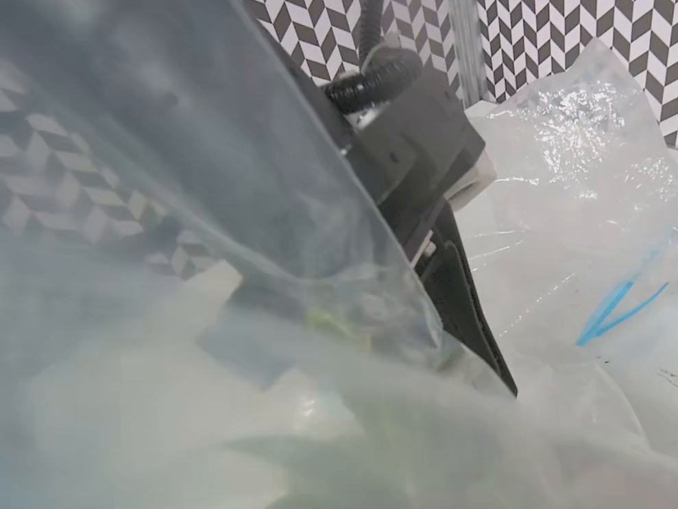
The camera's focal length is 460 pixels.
the point at (177,227)-the point at (590,306) closer to camera	the point at (177,227)
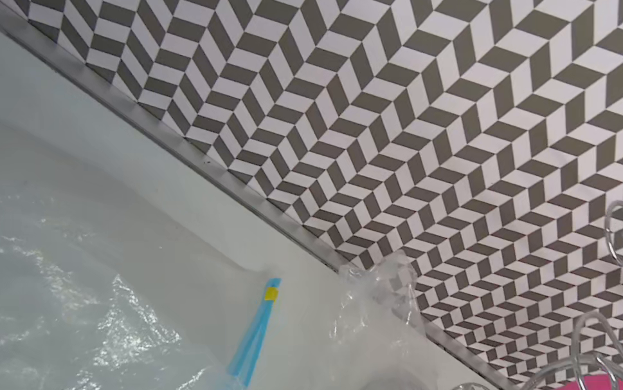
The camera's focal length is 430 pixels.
the point at (273,296)-the point at (542,165) closer to camera	the point at (542,165)
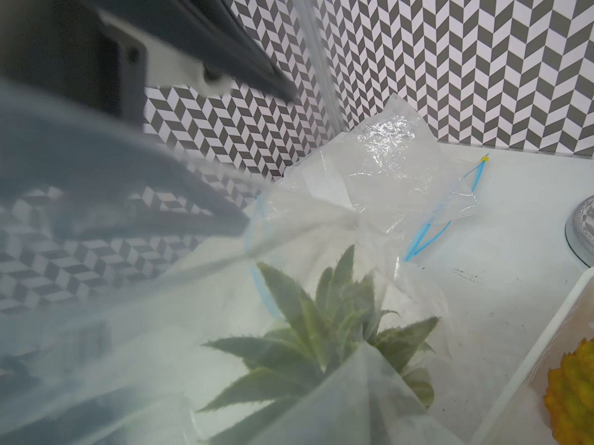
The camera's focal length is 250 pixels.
the point at (487,160)-the point at (299,39) closer to camera	the point at (487,160)
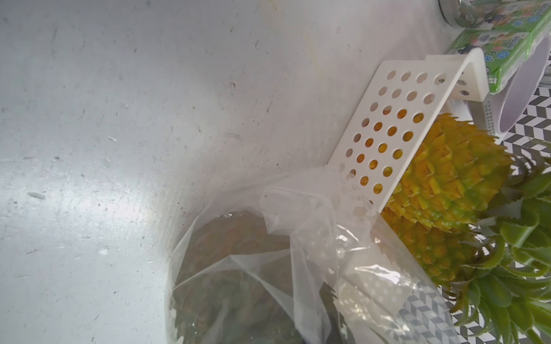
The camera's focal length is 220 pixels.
the point at (225,197)-the point at (506,64) closer to camera	the point at (225,197)
